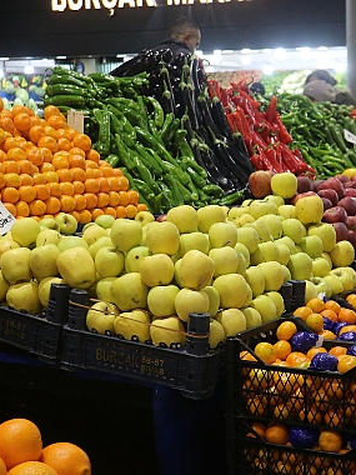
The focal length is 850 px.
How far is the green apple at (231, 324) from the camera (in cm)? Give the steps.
Endpoints: (223, 310), (236, 334)
Physical span ~ 10.0 cm
Span in pixels = sqrt((236 - 223)**2 + (334 - 310)**2) = 27 px
Distance = focal length * physical span / span in pixels = 850 * 10.0 / 27 = 314.8 cm
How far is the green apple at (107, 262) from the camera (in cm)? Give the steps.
Endpoints: (107, 246), (107, 277)
Physical span ~ 11.6 cm
Span in pixels = 277 - 246 = 31 px
Distance = focal length * physical span / span in pixels = 850 * 11.6 / 31 = 318.1 cm
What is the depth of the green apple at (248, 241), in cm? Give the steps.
Endpoints: (250, 226), (250, 253)
Physical span ~ 11.0 cm
Span in pixels = 253 - 226 = 27 px
Distance = focal length * physical span / span in pixels = 850 * 11.0 / 27 = 346.3 cm
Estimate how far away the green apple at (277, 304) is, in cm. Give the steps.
Endpoints: (267, 292), (280, 316)
Physical span ~ 10.8 cm
Span in pixels = sqrt((280 - 267)**2 + (316 - 292)**2) = 27 px
Distance = focal length * physical span / span in pixels = 850 * 10.8 / 27 = 340.0 cm
